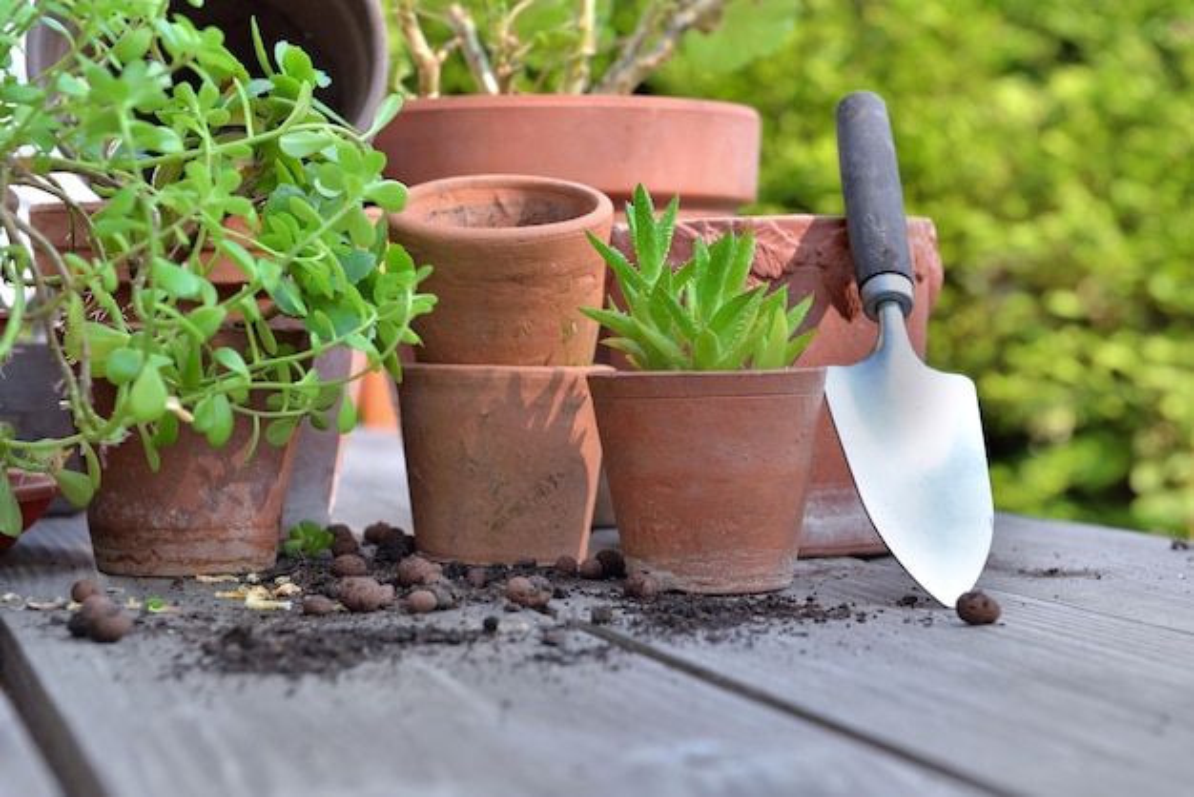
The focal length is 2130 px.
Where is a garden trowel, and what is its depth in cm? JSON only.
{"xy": [899, 389], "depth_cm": 114.3}
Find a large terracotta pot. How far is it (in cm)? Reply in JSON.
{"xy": [584, 145], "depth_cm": 131.7}
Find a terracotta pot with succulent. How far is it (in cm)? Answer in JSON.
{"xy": [704, 412], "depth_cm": 106.7}
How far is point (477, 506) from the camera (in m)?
1.162
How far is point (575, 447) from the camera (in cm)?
117.1
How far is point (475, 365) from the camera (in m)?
1.179
